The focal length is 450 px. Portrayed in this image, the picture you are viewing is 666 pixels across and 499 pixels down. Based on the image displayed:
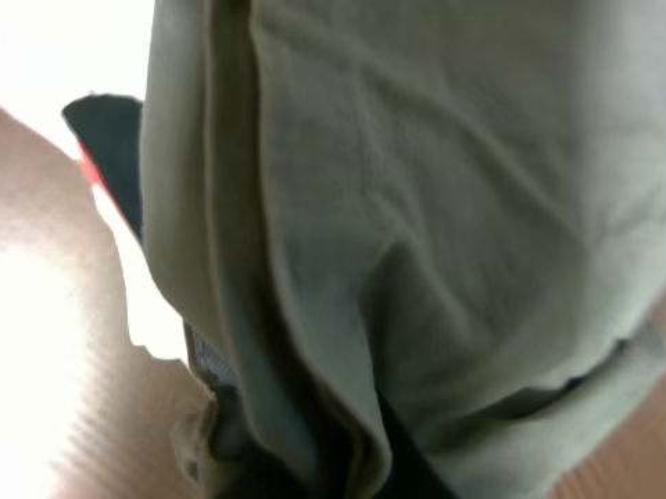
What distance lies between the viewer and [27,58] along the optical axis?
20.1 centimetres

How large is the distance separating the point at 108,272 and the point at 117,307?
2.0 cm

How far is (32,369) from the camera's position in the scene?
0.230 meters

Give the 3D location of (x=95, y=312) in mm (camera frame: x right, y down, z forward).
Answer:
(-125, 33, 236)

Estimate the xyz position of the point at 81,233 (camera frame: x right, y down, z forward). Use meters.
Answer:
(-0.126, -0.008, 0.225)

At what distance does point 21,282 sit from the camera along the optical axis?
0.721 ft

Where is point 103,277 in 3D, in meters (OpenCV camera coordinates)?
(-0.119, 0.015, 0.233)

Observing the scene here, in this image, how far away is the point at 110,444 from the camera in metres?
0.253

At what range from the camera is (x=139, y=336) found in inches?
9.71

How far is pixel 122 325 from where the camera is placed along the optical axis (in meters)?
0.243

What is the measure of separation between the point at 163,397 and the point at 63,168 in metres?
0.136

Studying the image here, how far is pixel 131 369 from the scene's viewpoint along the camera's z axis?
24.9 cm

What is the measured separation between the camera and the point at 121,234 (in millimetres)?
231

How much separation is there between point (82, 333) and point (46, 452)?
2.76 inches

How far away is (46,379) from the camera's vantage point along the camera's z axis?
23.3 centimetres

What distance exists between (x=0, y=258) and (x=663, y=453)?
626mm

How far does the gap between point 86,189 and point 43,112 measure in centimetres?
3.9
